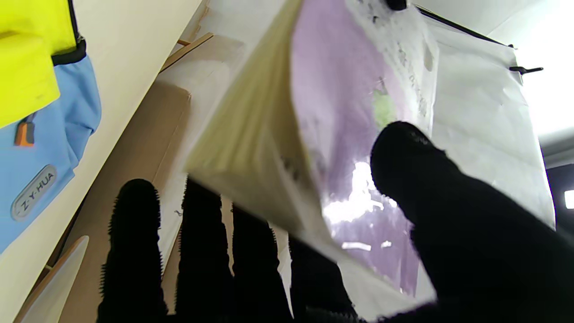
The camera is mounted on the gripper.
How far from the camera would you say pixel (502, 111) is?
a) 29.2 inches
b) 55.5 inches
c) 15.3 inches
a
depth from camera for pixel (15, 56)
a) 3.2 inches
b) 6.8 inches
c) 4.7 inches
b
Depth-wise, which is further back, pixel (19, 230) or pixel (214, 89)?
a) pixel (19, 230)
b) pixel (214, 89)
b
